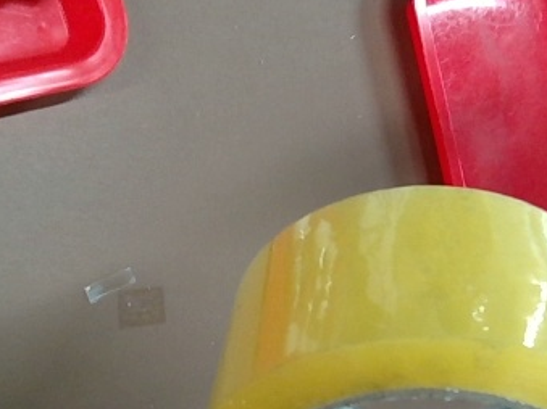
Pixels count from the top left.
What's the camera's distance to the surface at 163,113 (metres)?
0.392 m

What's the camera's distance to the surface at 397,0 (metres)?
0.510 m

What's the camera's distance to the tape at 447,361 (metres)?
0.115 m

